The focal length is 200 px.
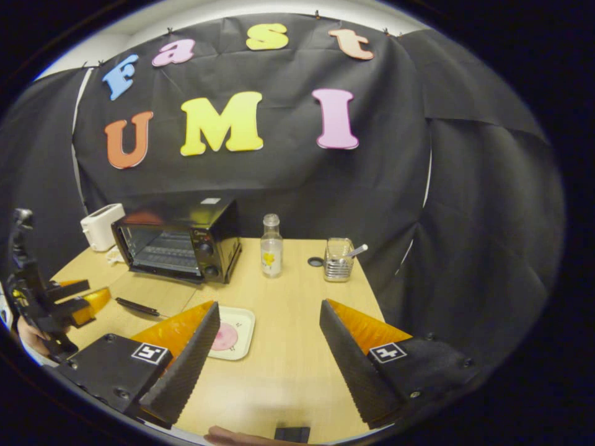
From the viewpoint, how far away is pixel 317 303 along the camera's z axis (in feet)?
1.539

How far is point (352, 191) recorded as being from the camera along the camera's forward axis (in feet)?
2.862

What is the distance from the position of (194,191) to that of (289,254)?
20.91 inches

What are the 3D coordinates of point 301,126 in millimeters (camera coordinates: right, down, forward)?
(32, -460, 749)

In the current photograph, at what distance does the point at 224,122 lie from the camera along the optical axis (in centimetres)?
70.9

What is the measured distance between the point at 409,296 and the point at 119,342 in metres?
1.193

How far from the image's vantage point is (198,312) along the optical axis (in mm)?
114

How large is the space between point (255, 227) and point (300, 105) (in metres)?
0.657

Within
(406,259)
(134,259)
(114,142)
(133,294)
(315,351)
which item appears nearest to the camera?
(315,351)

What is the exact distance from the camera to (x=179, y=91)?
594 millimetres

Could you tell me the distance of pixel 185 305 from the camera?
40.6 cm

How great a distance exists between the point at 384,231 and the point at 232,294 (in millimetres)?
801

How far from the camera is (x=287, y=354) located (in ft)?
1.030

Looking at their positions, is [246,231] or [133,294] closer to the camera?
[133,294]

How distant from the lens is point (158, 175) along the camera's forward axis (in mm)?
739

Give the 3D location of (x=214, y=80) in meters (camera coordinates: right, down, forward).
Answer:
(-0.328, -0.734, 0.608)

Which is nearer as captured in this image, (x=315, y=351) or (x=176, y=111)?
(x=315, y=351)

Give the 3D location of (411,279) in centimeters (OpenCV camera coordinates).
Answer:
(63.9, 33.6, 92.7)

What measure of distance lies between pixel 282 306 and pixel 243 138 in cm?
73.3

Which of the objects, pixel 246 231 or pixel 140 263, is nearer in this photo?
pixel 140 263

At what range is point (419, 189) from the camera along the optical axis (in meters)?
0.867

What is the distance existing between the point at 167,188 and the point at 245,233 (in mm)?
453

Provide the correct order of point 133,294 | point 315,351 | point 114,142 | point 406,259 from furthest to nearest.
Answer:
1. point 406,259
2. point 114,142
3. point 133,294
4. point 315,351
